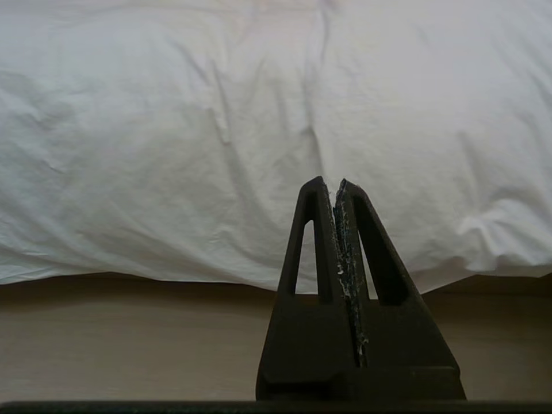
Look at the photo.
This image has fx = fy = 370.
Find the real distance, not the image one, between the point at [21, 258] and the point at [176, 117].

419 mm

how far the point at [183, 186] from the point at [541, 92]

518 mm

Depth check: which is nearer the camera, the point at [10, 88] or the point at [21, 258]?

the point at [10, 88]

the camera and the point at [210, 126] less than 200 mm apart? Return a boolean.

false

How far does the point at [176, 117] lie from the point of view of this shot?

570 mm

